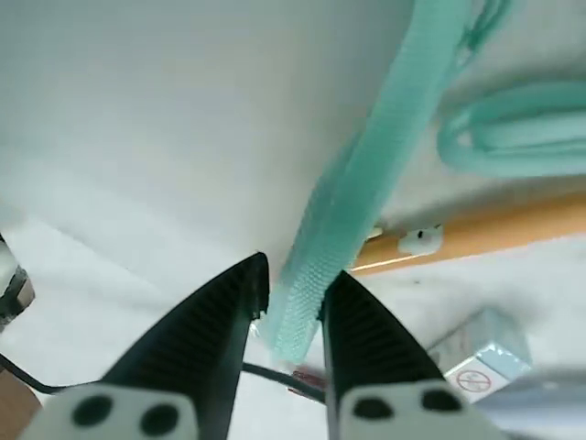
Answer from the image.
[request] what depth is point <354, 211> at
A) 0.026 m
B) 0.277 m
C) 0.127 m
D) 0.058 m
[reply] C) 0.127 m
[request] Say the depth of point <177, 19>.
A) 1.263 m
B) 0.279 m
C) 0.594 m
D) 0.131 m
[reply] D) 0.131 m
[request] What depth does the camera see point <420, 388> at?
A) 0.200 m
B) 0.126 m
C) 0.050 m
D) 0.080 m
[reply] D) 0.080 m
[request] Give the depth of point <186, 409> relative to the camera.
A) 0.074 m
B) 0.043 m
[reply] A) 0.074 m
[request] Judging from the image, how far is point <383, 237> from point <134, 185>?
A) 0.101 m
B) 0.298 m
C) 0.145 m
D) 0.208 m
[reply] A) 0.101 m
[request] Find the depth of point <134, 185>.
A) 0.168 m
B) 0.079 m
[reply] A) 0.168 m
[request] Point <383, 237> is how far from the camera?
A) 0.046 m
B) 0.025 m
C) 0.084 m
D) 0.153 m
[reply] D) 0.153 m
